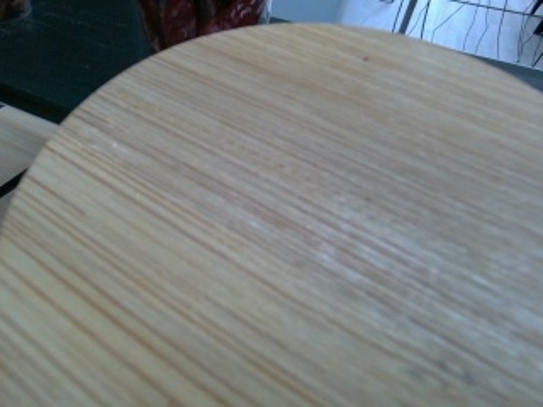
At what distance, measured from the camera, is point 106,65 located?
0.212 meters

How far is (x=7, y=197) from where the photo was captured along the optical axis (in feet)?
1.356

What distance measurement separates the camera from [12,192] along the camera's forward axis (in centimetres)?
42.1

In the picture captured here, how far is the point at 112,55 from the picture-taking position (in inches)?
8.76

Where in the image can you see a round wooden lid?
(326, 229)

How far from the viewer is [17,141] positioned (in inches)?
19.32

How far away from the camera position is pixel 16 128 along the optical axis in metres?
0.512
